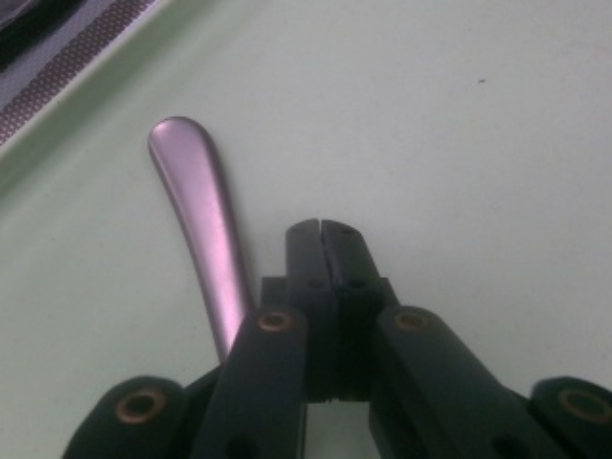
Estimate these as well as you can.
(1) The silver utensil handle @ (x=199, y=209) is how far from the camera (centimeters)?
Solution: 11.8
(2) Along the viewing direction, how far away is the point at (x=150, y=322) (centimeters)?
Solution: 11.0
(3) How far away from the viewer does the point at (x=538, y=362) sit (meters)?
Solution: 0.114
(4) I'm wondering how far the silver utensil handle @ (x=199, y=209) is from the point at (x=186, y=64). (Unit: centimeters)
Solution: 5.2
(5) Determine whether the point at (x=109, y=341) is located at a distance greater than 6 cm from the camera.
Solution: Yes.
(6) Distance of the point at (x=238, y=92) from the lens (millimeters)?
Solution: 132
